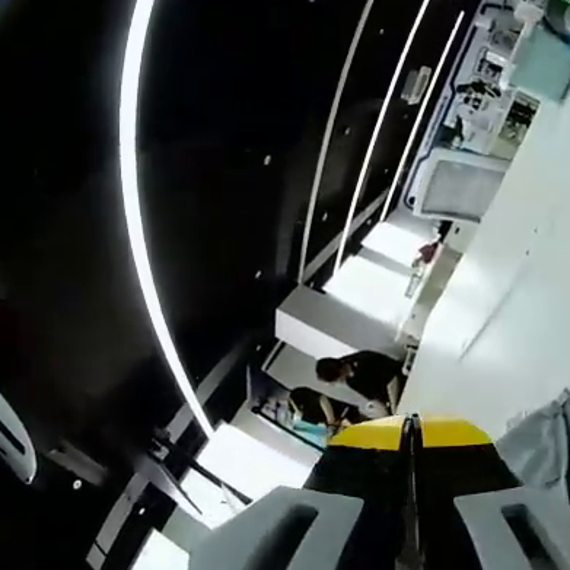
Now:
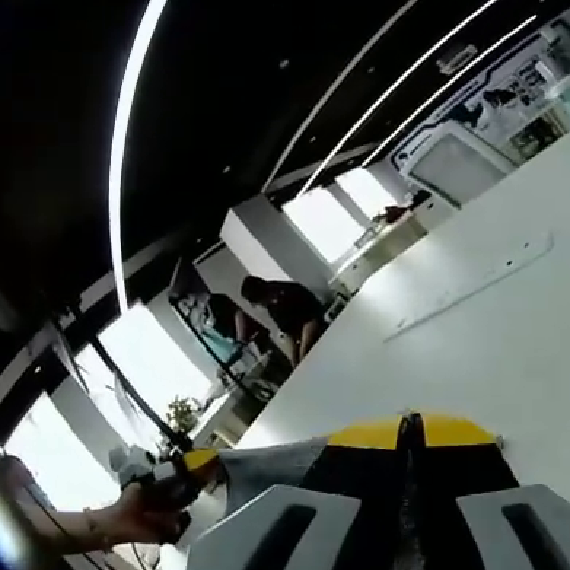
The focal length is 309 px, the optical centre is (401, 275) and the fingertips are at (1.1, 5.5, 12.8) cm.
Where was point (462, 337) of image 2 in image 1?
[515, 339]
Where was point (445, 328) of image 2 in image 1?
[499, 336]
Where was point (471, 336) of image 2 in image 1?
[522, 335]
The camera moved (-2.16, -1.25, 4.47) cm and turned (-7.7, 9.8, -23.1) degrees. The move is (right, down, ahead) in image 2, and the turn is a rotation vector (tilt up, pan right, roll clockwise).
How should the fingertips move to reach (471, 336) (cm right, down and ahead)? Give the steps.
In image 1: (522, 335)
Lens distortion: too large to triangulate
Estimated depth ≈ 30.1 cm
Right of the camera ≈ 7.0 cm
Down from the camera ≈ 6.1 cm
From the fingertips = (right, down, depth) − fingertips = (7.0, 6.1, 30.1) − (1.1, 5.5, 12.8) = (5.9, 0.6, 17.3) cm
Between the fingers? no
